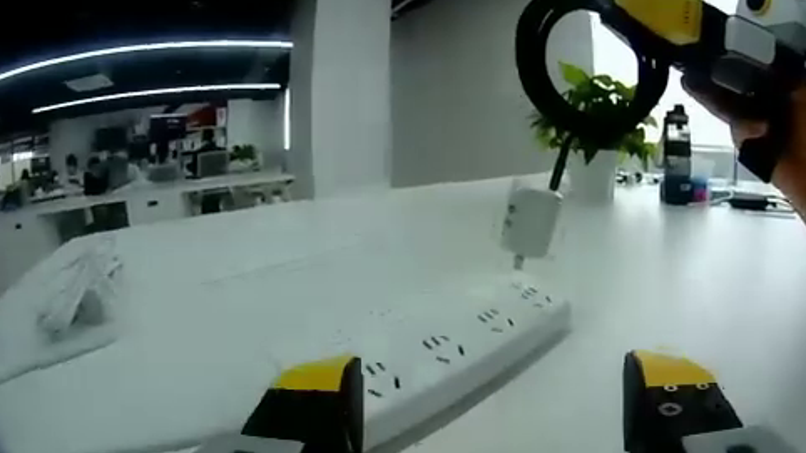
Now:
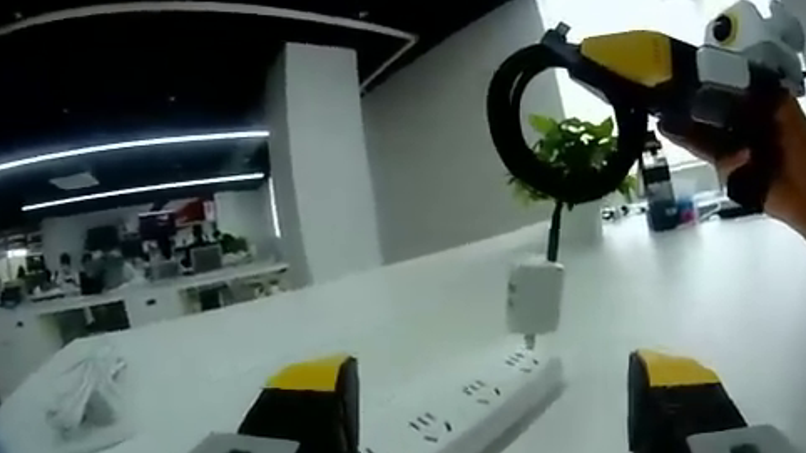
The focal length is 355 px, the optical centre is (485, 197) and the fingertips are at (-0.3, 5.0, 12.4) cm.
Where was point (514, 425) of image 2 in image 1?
[521, 359]
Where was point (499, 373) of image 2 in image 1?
[511, 304]
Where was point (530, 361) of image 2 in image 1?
[543, 298]
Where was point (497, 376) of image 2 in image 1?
[510, 307]
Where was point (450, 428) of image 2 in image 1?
[463, 352]
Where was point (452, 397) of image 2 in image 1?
[465, 320]
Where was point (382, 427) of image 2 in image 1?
[392, 343]
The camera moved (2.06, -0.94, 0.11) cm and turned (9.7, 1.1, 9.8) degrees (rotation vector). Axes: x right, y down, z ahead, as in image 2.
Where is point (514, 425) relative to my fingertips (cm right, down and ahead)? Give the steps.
Match in image 1: (521, 359)
Lens distortion: large, but it has little effect on this depth
Without the rotation = (521, 359) rotated by (-9.7, -1.1, -9.8) degrees = (552, 428)
Parallax in x = 552 − 514 = 38 px
Pixels from centre = 552 − 485 = 67 px
Depth = (focal length × move right − pixels from centre × move ahead) / parallax = (355 × 2.06 − 67 × 0.11) / 38 = (731.3 − 7.37) / 38 = 723.93 / 38 = 19.1 cm
Right of the camera ≈ 1.8 cm
Down from the camera ≈ 14.5 cm
From the fingertips = (right, down, depth) − fingertips = (1.8, 14.5, 19.1) − (-0.3, 5.0, 12.4) = (2.1, 9.5, 6.7) cm
Would the fingertips close on that exact spot? no
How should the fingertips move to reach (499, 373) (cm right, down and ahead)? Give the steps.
Match in image 1: (511, 304)
Lens distortion: large, but it has little effect on this depth
Without the rotation = (511, 304) rotated by (-9.7, -1.1, -9.8) degrees = (530, 367)
Parallax in x = 530 − 499 = 31 px
Pixels from centre = 530 − 485 = 45 px
Depth = (focal length × move right − pixels from centre × move ahead) / parallax = (355 × 2.06 − 45 × 0.11) / 31 = (731.3 − 4.95) / 31 = 726.35 / 31 = 23.4 cm
Right of the camera ≈ 1.0 cm
Down from the camera ≈ 12.7 cm
From the fingertips = (right, down, depth) − fingertips = (1.0, 12.7, 23.4) − (-0.3, 5.0, 12.4) = (1.3, 7.7, 11.0) cm
Would the fingertips close on that exact spot? no
